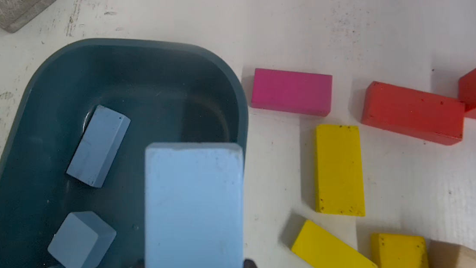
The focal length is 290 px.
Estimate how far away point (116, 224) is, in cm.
23.9
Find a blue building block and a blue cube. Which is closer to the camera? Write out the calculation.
Blue building block: pixel (194, 256), depth ~ 8.2 cm
Blue cube: pixel (85, 236), depth ~ 21.0 cm
Compare the depths: 8.2 < 21.0
Closer: blue building block
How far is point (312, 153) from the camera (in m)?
0.227
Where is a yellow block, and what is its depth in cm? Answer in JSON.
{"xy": [346, 267], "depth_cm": 19.2}
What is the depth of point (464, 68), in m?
0.224
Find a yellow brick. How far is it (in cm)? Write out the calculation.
Location: (340, 197)
Edges: (316, 171), (361, 169)
Span in pixels = sqrt((361 - 316)**2 + (171 - 169)**2) = 45 px
Physical span ~ 3.1 cm
Distance = focal length * physical span / span in pixels = 290 * 3.1 / 45 = 20.0 cm
